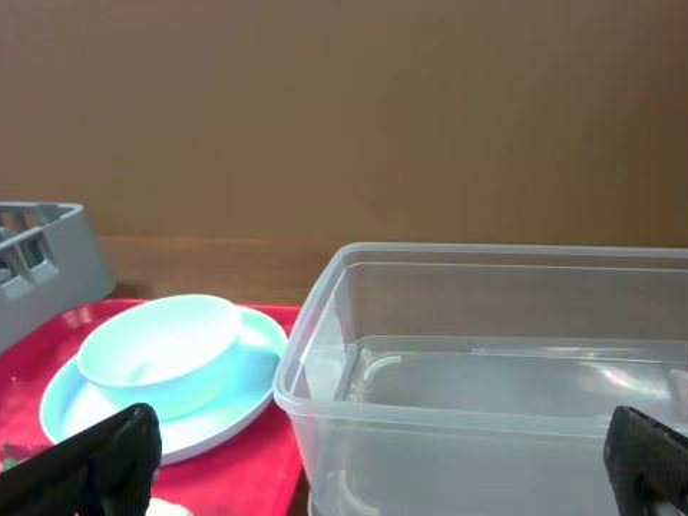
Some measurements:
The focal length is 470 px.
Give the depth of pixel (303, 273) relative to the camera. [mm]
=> 562 millimetres
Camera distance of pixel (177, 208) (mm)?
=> 675 millimetres
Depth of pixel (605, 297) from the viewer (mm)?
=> 355 millimetres
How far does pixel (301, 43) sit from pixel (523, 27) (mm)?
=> 247 millimetres
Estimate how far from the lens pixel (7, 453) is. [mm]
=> 338 millimetres
